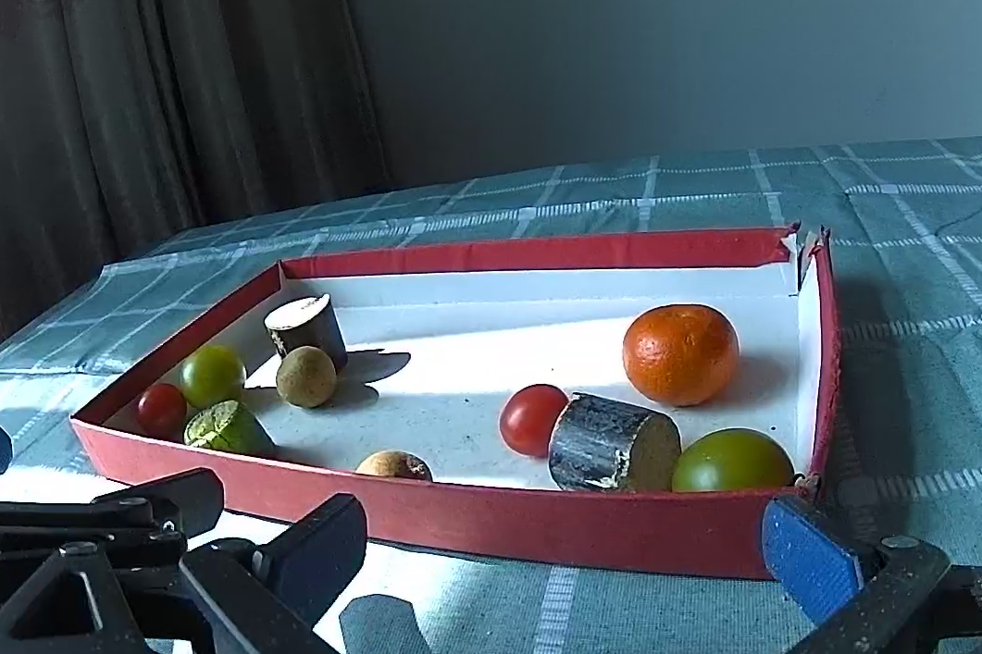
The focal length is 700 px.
Sweeping the orange at (677, 349) away from the red tomato at (528, 415) means moving it which way in the image, left or right?
right
Wedging a spacer between the red tomato at (528, 415) and the orange at (677, 349), should it be placed just right or left of the orange at (677, 349) in the image?
left
